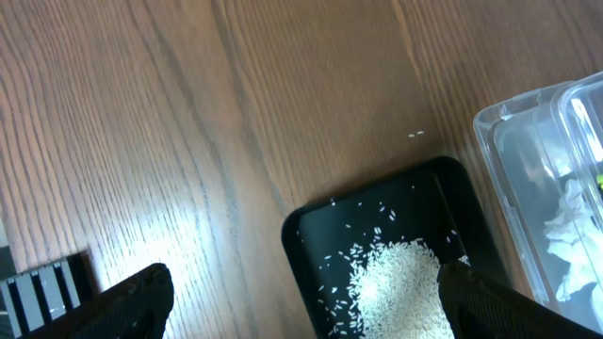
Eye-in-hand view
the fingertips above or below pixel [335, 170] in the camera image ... below
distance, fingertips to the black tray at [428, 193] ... 26.2 cm
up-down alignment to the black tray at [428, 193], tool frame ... 9.2 cm down
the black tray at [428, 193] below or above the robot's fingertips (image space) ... above
